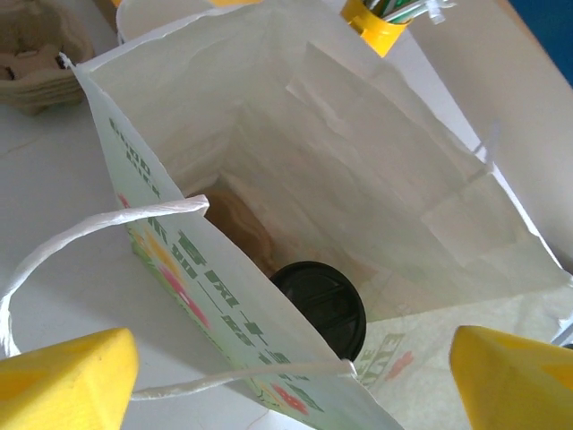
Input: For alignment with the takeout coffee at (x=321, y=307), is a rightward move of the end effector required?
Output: Yes
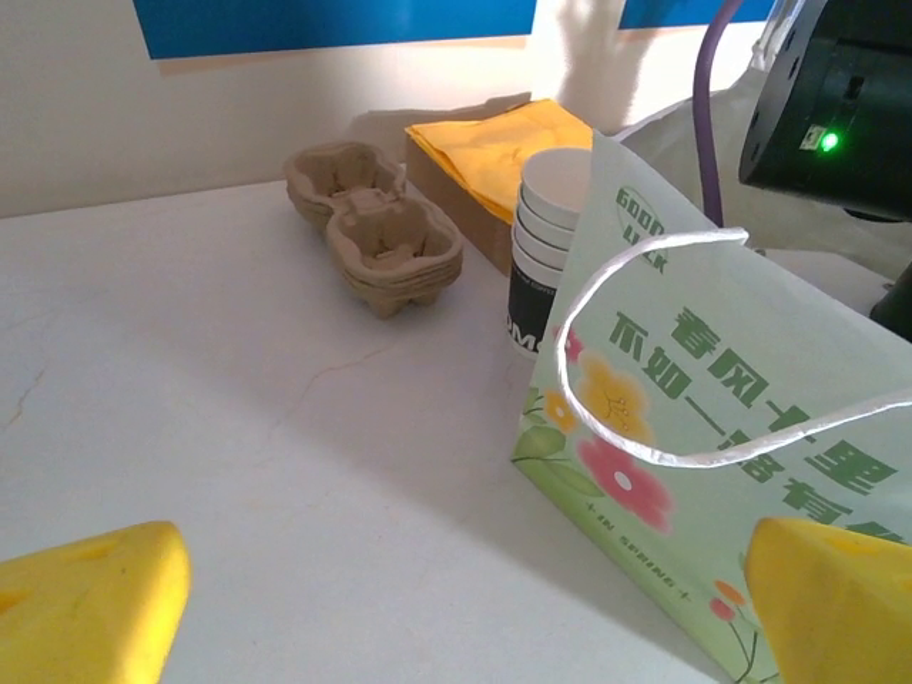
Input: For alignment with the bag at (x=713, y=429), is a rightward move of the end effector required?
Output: Yes
